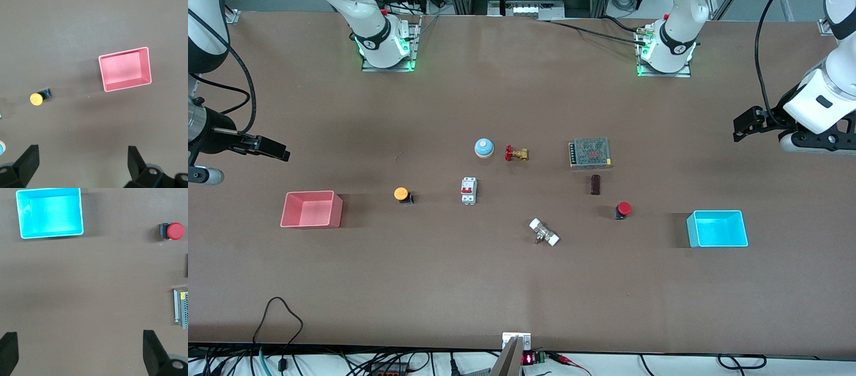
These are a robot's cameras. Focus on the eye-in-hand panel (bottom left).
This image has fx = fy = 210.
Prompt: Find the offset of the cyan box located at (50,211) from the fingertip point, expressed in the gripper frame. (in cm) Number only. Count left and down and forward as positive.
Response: [+10.4, -14.0, +39.3]

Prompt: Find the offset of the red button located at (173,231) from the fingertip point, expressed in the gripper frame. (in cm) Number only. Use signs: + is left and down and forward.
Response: [-18.6, -8.8, +32.0]

